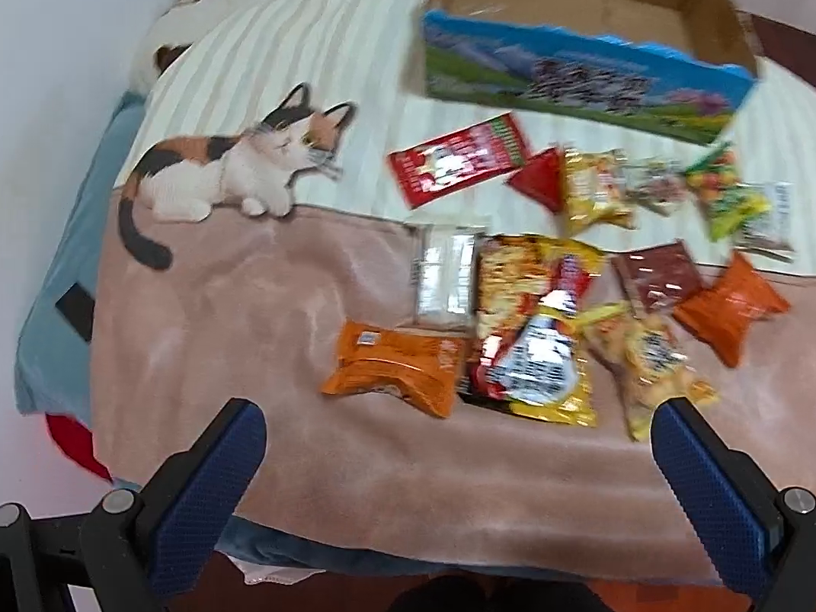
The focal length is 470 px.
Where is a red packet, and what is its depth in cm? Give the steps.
Location: (477, 152)
Edge pixels: (398, 182), (522, 134)
Size in the image = √((522 − 398)² + (182 − 134)²) = 133 px
Physical size ≈ 11.8 cm
Distance = focal length × physical size ÷ size in the image = 470 × 11.8 ÷ 133 = 41.7 cm
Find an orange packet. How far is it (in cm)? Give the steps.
Location: (417, 370)
Edge pixels: (337, 354), (458, 379)
Size in the image = √((458 − 337)² + (379 − 354)²) = 124 px
Physical size ≈ 9.6 cm
Distance = focal length × physical size ÷ size in the image = 470 × 9.6 ÷ 124 = 36.4 cm
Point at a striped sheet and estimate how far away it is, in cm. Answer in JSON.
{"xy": [346, 39], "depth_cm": 44.6}
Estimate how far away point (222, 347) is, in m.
0.350
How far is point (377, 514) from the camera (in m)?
0.306
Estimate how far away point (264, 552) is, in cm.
31.5
